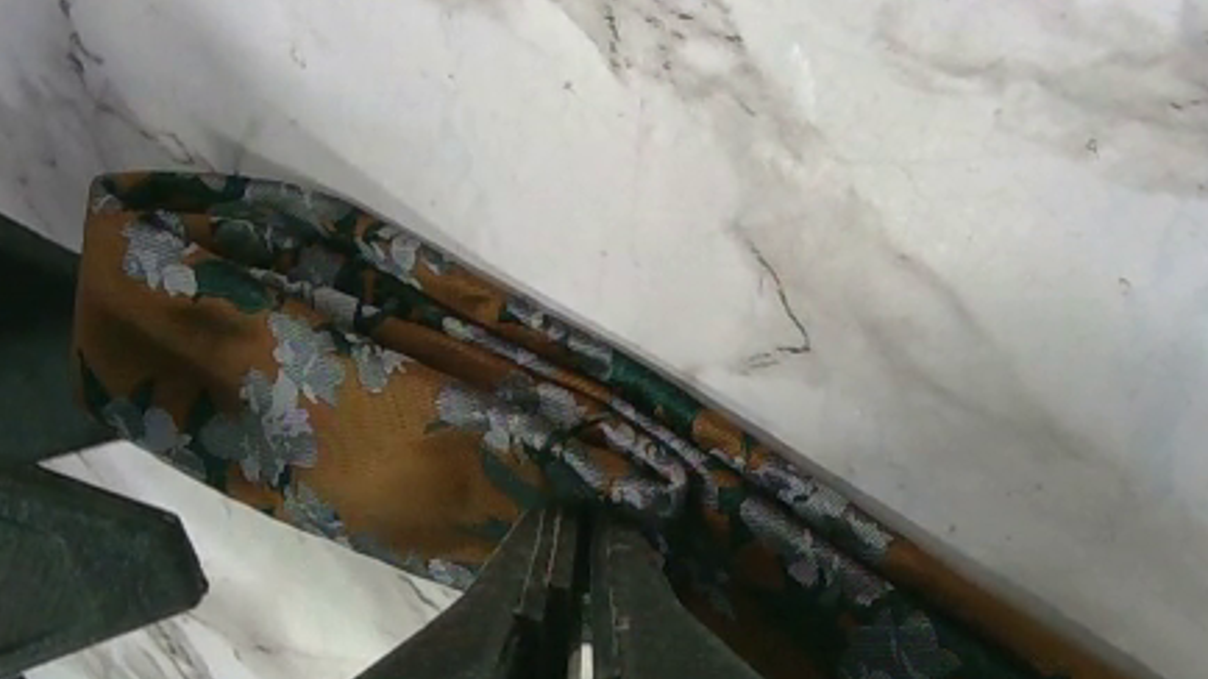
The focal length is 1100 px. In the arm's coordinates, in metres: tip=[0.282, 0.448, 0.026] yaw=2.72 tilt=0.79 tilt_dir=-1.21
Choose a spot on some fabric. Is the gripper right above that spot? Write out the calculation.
Fabric: pixel (274, 338)
Where the gripper would land: (633, 506)
Error right in the image ~ -0.041 m
Error up in the image ~ 0.026 m
Image right, in the arm's axes = (cos(yaw), sin(yaw)) = (cos(2.72), sin(2.72)) = (-0.912, 0.409)
Image up, in the arm's axes = (-sin(yaw), cos(yaw)) = (-0.409, -0.912)
Move = error right * image right + error up * image up = -0.041 * (-0.912, 0.409) + 0.026 * (-0.409, -0.912) = (0.027, -0.040) m
Goal = tip + move = (0.282, 0.448) + (0.027, -0.040) = (0.309, 0.408) m
Distance to move = sqrt(0.027**2 + (-0.040)**2) = 0.048 m
Lined up (within 0.02 m)? 0.048 >= 0.02, so no
